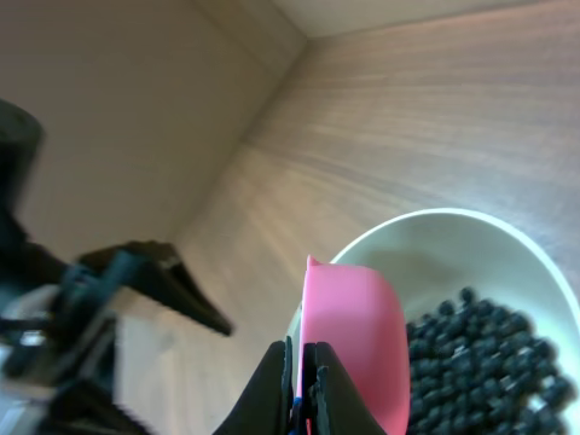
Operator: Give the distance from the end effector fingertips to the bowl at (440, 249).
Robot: 0.163 metres
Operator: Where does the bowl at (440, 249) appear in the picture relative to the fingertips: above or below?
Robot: above
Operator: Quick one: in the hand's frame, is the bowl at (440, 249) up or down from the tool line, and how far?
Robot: down 0.044 metres
